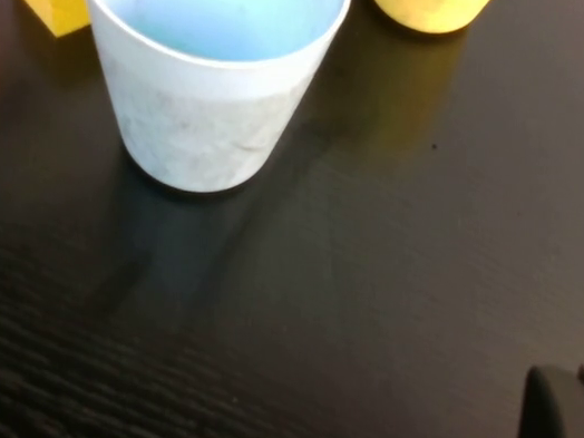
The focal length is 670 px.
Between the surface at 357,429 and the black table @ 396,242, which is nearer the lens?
The surface at 357,429
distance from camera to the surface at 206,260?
Roughly 24.4 centimeters
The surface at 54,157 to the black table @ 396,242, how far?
Roughly 13.4 centimeters
